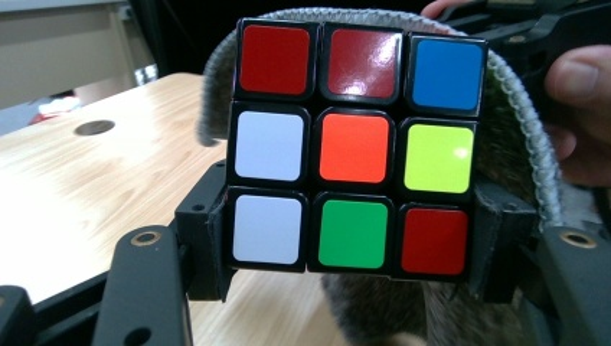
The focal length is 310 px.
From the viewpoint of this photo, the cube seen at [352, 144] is 7.8 cm away.
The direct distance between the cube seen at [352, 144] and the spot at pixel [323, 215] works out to 1.9 cm.
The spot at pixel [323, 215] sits 8.0 cm from the camera.
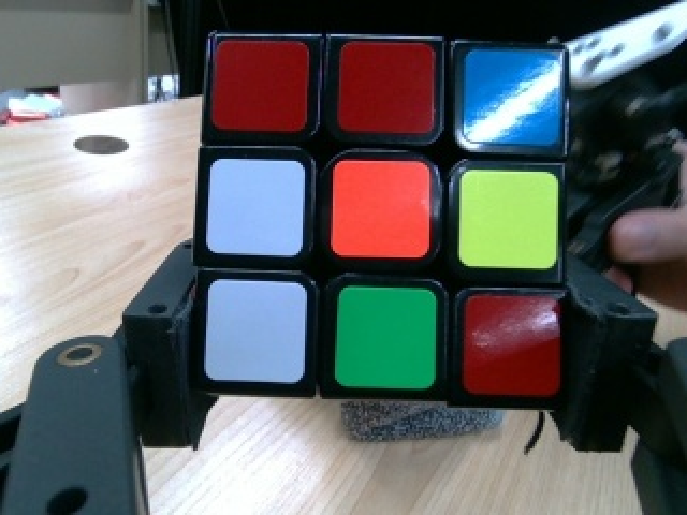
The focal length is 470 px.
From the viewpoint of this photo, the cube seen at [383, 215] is 7.9 cm away.
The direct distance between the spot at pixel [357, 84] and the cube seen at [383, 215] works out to 2.3 cm.
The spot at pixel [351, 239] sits 7.9 cm from the camera.
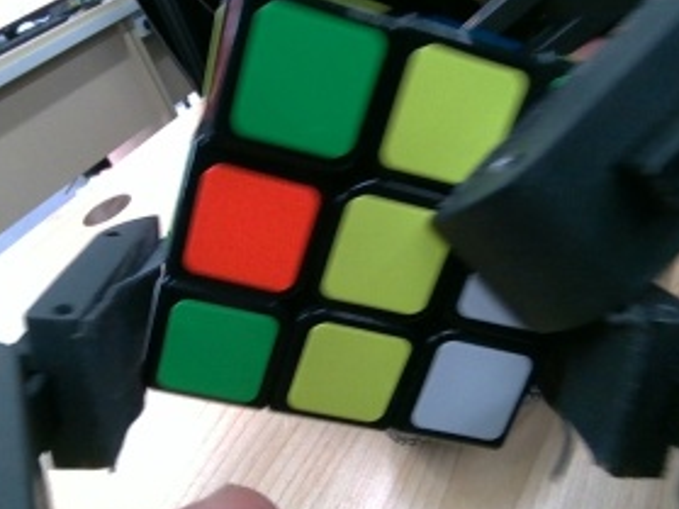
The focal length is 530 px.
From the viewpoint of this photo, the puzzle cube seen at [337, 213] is 9.5 cm away.
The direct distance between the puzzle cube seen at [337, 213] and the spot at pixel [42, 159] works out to 173.7 cm.
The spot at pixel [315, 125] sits 9.0 cm from the camera.
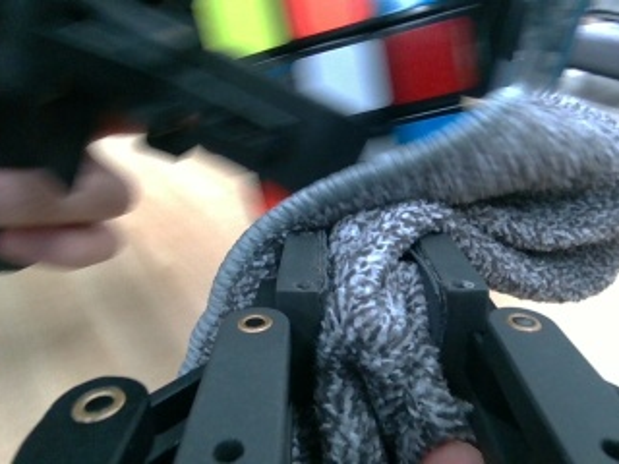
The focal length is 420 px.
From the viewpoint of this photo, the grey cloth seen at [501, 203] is 9.1 cm away.
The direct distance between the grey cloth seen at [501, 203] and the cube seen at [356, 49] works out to 4.6 cm.
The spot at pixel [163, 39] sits 8.3 cm from the camera.
